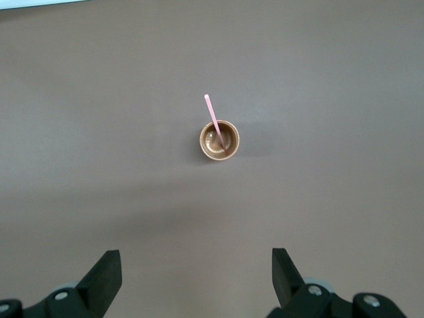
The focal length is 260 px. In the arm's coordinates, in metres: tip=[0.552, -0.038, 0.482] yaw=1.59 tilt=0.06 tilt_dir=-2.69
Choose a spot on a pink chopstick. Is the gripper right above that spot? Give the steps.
Pink chopstick: pixel (213, 119)
Where the gripper would land: (212, 171)
Error right in the image ≈ 0.007 m
Error up in the image ≈ 0.118 m
Image right, in the arm's axes = (cos(yaw), sin(yaw)) = (cos(1.59), sin(1.59)) = (-0.019, 1.000)
Image up, in the arm's axes = (-sin(yaw), cos(yaw)) = (-1.000, -0.019)
Move = error right × image right + error up × image up = 0.007 × (-0.019, 1.000) + 0.118 × (-1.000, -0.019) = (-0.118, 0.005) m
Target = tip + move = (0.552, -0.038) + (-0.118, 0.005) = (0.434, -0.033) m
Length of the move = √((-0.118)² + 0.005²) = 0.118 m
Lined up (within 0.02 m)? 0.118 ≥ 0.02, so no
